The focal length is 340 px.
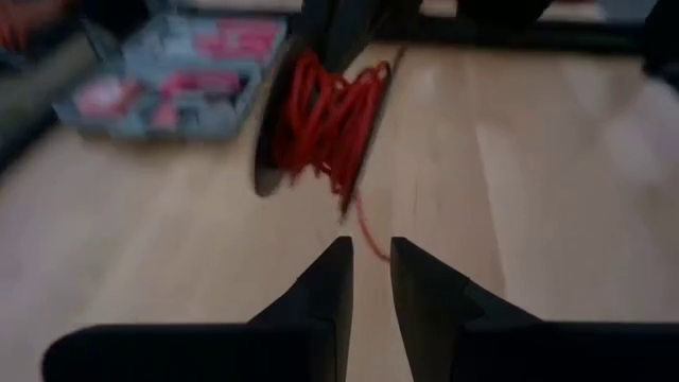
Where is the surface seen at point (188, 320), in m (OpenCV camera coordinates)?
(-0.110, 0.091, 0.245)

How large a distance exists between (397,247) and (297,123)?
6.6 centimetres

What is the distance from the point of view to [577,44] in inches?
19.03

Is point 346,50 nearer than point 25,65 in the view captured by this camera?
Yes

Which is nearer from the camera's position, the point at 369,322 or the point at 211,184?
the point at 369,322

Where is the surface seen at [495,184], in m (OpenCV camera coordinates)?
(0.147, -0.009, 0.327)

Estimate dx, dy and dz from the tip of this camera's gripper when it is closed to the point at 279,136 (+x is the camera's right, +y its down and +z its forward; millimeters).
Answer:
(-36, -43, 32)

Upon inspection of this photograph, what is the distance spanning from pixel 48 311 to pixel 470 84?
1.595ft

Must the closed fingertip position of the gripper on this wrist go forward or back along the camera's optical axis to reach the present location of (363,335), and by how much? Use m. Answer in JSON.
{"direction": "forward", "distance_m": 0.127}

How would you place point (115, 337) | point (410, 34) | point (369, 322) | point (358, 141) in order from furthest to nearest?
point (410, 34) → point (369, 322) → point (358, 141) → point (115, 337)

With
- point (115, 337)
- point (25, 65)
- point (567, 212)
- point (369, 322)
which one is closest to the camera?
point (115, 337)

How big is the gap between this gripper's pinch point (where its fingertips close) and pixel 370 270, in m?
0.166

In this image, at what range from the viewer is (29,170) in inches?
13.80

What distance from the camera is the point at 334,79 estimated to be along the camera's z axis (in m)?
0.142

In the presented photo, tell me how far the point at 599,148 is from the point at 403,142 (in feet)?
0.676

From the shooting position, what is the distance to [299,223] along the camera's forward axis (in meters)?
0.301

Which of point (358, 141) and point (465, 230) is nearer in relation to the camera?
point (358, 141)

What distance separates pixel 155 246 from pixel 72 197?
11.5cm

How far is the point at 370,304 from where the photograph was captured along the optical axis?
251 mm

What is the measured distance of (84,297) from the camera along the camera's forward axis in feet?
0.844

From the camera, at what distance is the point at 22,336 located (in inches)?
9.40

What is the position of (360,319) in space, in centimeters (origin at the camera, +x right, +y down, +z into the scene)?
(1.3, 8.9, 24.3)

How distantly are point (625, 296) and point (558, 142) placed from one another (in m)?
0.174

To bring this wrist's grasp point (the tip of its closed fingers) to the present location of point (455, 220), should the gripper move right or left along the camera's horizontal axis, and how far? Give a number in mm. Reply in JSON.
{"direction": "right", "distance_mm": 89}

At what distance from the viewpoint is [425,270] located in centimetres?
8.1

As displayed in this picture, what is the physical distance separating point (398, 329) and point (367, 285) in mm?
39

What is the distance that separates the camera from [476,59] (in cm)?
48.5
